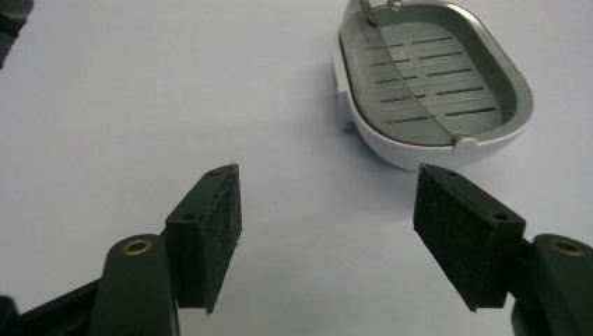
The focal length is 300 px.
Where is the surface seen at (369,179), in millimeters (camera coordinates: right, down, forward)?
(42, 7, 173)

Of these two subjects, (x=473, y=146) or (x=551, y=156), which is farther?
(x=551, y=156)

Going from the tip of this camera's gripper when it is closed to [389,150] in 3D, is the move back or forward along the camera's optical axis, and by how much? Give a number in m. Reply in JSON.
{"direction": "forward", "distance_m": 0.034}

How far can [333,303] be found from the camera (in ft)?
0.436

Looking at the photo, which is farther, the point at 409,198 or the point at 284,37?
the point at 284,37

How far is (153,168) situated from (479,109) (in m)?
0.175

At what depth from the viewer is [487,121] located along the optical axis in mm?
154

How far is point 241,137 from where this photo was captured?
0.588ft

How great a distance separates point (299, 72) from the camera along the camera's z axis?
221 mm

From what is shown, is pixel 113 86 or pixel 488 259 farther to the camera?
pixel 113 86

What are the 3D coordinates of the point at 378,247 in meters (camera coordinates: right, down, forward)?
(0.040, 0.039, 0.150)

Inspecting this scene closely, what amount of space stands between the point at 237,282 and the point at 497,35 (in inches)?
12.75

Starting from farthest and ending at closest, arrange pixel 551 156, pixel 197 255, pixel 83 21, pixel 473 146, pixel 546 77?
pixel 546 77
pixel 83 21
pixel 551 156
pixel 473 146
pixel 197 255

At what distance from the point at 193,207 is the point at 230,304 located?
72 mm

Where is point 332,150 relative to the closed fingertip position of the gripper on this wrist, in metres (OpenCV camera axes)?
(0.012, -0.018, 0.069)

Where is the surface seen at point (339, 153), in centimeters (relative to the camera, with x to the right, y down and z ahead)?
(2.5, -0.9, 18.2)

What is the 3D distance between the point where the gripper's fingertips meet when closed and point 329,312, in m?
0.057

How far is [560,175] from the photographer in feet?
0.636

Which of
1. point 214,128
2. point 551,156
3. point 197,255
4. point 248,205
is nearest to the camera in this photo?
point 197,255

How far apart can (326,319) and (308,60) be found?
0.177 m

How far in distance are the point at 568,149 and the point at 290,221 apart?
20.5 cm

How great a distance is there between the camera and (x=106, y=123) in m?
0.173

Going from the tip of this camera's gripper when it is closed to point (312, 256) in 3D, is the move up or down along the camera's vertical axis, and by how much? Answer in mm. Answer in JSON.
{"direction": "down", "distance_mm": 34}

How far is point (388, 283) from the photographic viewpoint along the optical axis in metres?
0.141

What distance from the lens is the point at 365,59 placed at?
196mm

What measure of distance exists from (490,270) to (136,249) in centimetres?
8.0

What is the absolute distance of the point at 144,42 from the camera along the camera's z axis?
0.219 metres
